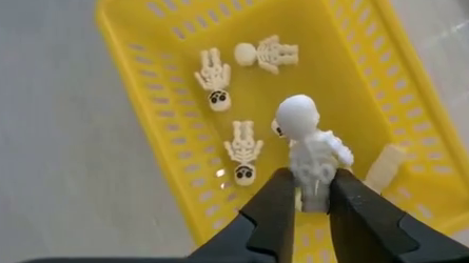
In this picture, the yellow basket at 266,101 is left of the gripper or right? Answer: left
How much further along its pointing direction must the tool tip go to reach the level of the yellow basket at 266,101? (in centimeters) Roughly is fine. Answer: 9 centimeters
